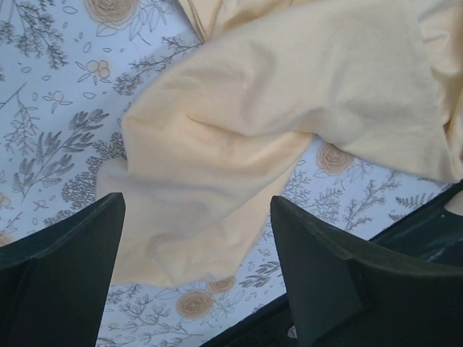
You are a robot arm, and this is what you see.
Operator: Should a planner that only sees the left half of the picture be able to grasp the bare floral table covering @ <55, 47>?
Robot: yes
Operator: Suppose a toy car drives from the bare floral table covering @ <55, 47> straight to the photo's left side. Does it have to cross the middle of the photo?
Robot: no
